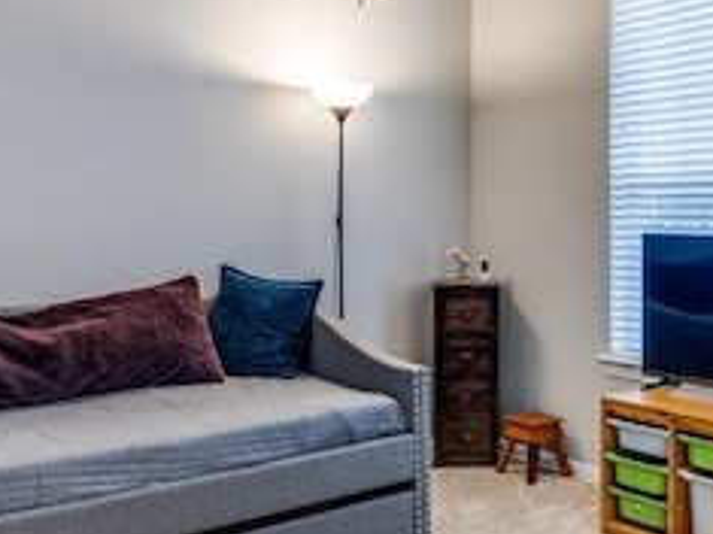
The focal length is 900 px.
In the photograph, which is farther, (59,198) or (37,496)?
(59,198)

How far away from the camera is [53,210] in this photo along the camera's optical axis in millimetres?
3536

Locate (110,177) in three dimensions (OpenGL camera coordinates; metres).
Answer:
(-0.94, 0.36, -3.65)

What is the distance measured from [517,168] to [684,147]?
3.30 feet

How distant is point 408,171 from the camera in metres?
4.41

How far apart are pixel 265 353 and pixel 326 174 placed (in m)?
0.97

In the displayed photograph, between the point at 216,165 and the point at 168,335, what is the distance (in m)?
0.83

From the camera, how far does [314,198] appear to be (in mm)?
4144

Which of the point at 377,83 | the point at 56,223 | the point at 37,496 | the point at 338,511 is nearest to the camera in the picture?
the point at 37,496

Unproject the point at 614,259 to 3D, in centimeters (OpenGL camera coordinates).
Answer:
(114, 4, -382)

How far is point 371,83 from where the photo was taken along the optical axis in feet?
14.0

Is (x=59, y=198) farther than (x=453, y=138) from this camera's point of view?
No

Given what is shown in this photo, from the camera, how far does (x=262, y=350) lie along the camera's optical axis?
3.61m

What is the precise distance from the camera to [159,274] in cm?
378

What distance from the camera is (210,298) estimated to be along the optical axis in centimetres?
381

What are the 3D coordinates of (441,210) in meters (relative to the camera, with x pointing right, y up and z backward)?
(0.45, 0.29, -4.53)

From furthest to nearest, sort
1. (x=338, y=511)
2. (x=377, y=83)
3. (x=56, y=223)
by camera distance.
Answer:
(x=377, y=83), (x=56, y=223), (x=338, y=511)

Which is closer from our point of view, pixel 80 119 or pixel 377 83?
pixel 80 119

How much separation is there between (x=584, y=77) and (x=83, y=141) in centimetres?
213

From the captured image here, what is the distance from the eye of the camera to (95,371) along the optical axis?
10.7 ft

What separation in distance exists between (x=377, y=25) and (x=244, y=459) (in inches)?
90.9

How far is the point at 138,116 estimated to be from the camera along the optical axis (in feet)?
12.1

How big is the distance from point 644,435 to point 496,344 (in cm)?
111
